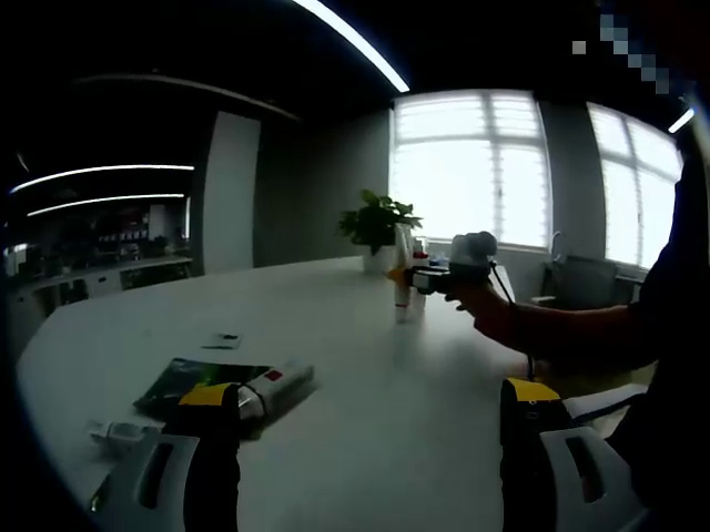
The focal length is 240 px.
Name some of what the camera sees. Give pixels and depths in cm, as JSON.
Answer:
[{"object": "potted plant", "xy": [375, 227], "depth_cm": 94.2}, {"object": "white tube", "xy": [279, 388], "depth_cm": 19.5}, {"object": "small sachet", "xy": [225, 340], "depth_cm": 32.8}, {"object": "green packet", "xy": [183, 382], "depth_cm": 19.4}]

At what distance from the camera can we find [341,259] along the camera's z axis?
1570 mm

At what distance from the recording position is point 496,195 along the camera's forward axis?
1941 mm

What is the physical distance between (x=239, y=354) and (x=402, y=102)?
3018mm

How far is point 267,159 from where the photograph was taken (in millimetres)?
3278

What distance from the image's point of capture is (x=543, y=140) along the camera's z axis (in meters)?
1.545

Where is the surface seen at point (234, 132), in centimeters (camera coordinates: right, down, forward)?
(-165.9, -185.8, 219.1)

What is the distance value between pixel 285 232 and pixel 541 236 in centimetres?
328.3

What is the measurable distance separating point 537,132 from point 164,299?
3.008 metres

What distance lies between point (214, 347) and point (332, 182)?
2834 mm

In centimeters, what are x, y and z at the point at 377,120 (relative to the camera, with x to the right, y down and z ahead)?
(13.9, -191.8, 235.8)

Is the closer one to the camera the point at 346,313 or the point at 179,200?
the point at 346,313

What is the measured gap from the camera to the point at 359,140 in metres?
2.518

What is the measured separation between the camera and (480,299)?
318 millimetres

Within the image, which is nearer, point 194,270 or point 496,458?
point 496,458

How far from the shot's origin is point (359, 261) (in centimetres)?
153.6

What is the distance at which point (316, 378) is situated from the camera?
0.261 metres

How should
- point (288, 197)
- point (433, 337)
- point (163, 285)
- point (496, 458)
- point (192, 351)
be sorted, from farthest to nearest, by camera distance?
point (288, 197), point (163, 285), point (433, 337), point (192, 351), point (496, 458)
